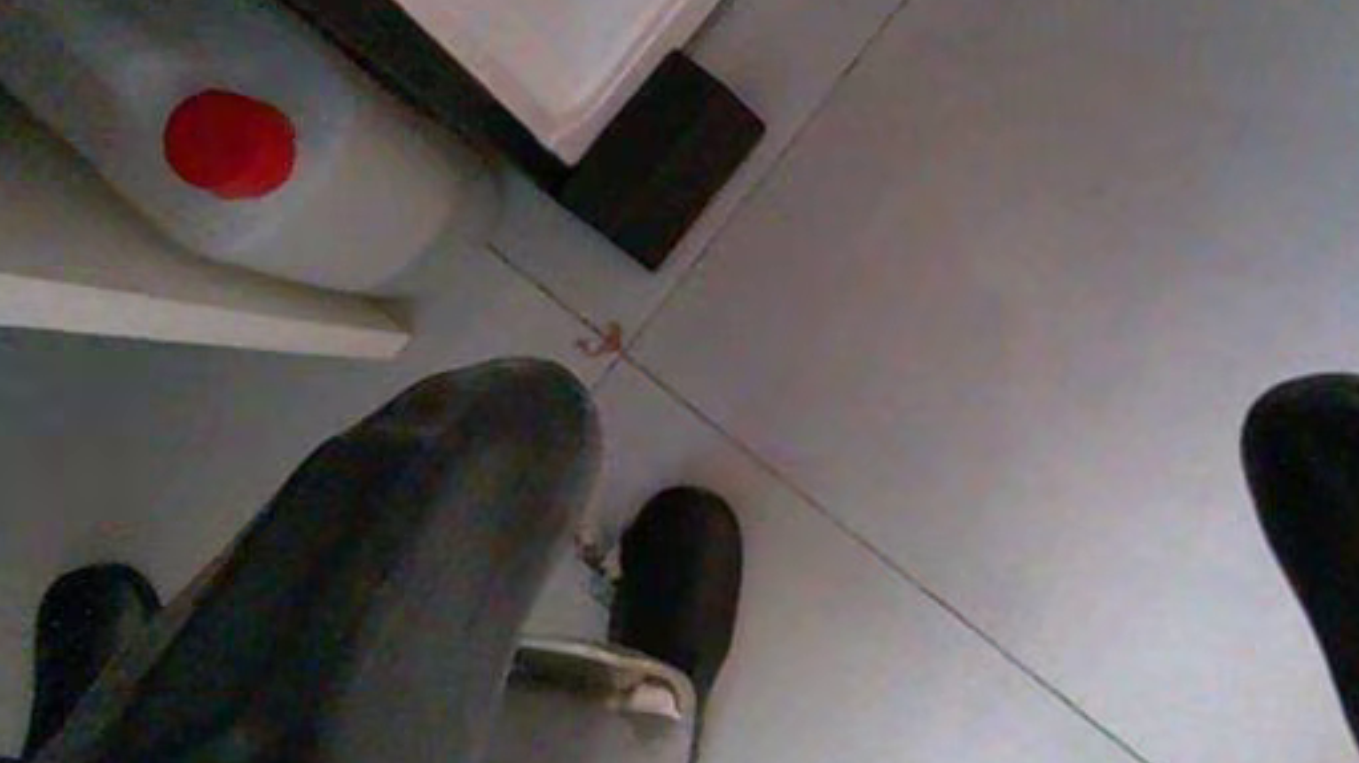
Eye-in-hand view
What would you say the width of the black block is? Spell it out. seventy-one millimetres
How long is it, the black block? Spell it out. one hundred eleven millimetres
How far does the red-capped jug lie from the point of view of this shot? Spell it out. four hundred sixteen millimetres
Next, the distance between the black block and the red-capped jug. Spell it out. two hundred fifty-eight millimetres
